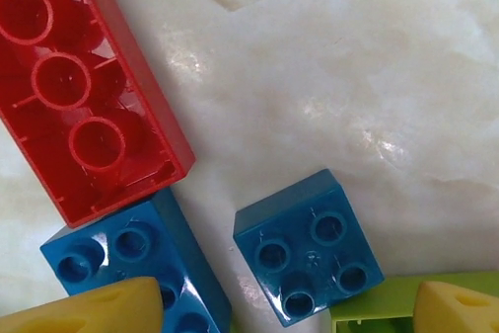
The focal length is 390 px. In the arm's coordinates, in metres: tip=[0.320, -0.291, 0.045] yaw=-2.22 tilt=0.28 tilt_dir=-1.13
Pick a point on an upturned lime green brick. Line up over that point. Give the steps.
Upturned lime green brick: at (381, 332)
Going straight down, the gripper lands at: (283, 278)
Error right in the image: about 0.028 m
Error up in the image: about -0.019 m
Image right, in the arm's axes = (cos(yaw), sin(yaw)) = (cos(-2.22), sin(-2.22)) = (-0.605, -0.797)
Image up, in the arm's axes = (-sin(yaw), cos(yaw)) = (0.797, -0.605)
Move = error right * image right + error up * image up = 0.028 * (-0.605, -0.797) + (-0.019) * (0.797, -0.605) = (-0.032, -0.011) m
New position = tip + move = (0.320, -0.291) + (-0.032, -0.011) = (0.288, -0.302) m
Distance to move = sqrt((-0.032)^2 + (-0.011)^2) = 0.034 m
Already lined up (within 0.02 m)? 0.034 >= 0.02, so no
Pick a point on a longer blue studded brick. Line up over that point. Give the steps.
Longer blue studded brick: at (139, 263)
Going straight down, the gripper lands at: (283, 278)
Error right in the image: about -0.038 m
Error up in the image: about 0.004 m
Image right, in the arm's axes = (cos(yaw), sin(yaw)) = (cos(-2.22), sin(-2.22)) = (-0.605, -0.797)
Image up, in the arm's axes = (-sin(yaw), cos(yaw)) = (0.797, -0.605)
Move = error right * image right + error up * image up = -0.038 * (-0.605, -0.797) + 0.004 * (0.797, -0.605) = (0.026, 0.028) m
New position = tip + move = (0.320, -0.291) + (0.026, 0.028) = (0.346, -0.263) m
Distance to move = sqrt(0.026^2 + 0.028^2) = 0.038 m
Already lined up (within 0.02 m)? 0.038 >= 0.02, so no
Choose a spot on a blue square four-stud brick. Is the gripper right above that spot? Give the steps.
Blue square four-stud brick: at (307, 248)
Going straight down, the gripper lands at: (283, 278)
Error right in the image: about 0.006 m
Error up in the image: about 0.007 m
Image right, in the arm's axes = (cos(yaw), sin(yaw)) = (cos(-2.22), sin(-2.22)) = (-0.605, -0.797)
Image up, in the arm's axes = (-sin(yaw), cos(yaw)) = (0.797, -0.605)
Move = error right * image right + error up * image up = 0.006 * (-0.605, -0.797) + 0.007 * (0.797, -0.605) = (0.002, -0.009) m
New position = tip + move = (0.320, -0.291) + (0.002, -0.009) = (0.322, -0.300) m
Distance to move = sqrt(0.002^2 + (-0.009)^2) = 0.009 m
Lined up (within 0.02 m)? 0.009 < 0.02, so yes
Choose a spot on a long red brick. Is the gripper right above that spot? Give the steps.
Long red brick: at (70, 65)
Going straight down, the gripper lands at: (283, 278)
Error right in the image: about -0.050 m
Error up in the image: about 0.055 m
Image right, in the arm's axes = (cos(yaw), sin(yaw)) = (cos(-2.22), sin(-2.22)) = (-0.605, -0.797)
Image up, in the arm's axes = (-sin(yaw), cos(yaw)) = (0.797, -0.605)
Move = error right * image right + error up * image up = -0.050 * (-0.605, -0.797) + 0.055 * (0.797, -0.605) = (0.074, 0.007) m
New position = tip + move = (0.320, -0.291) + (0.074, 0.007) = (0.394, -0.284) m
Distance to move = sqrt(0.074^2 + 0.007^2) = 0.074 m
Lined up (within 0.02 m)? 0.074 >= 0.02, so no
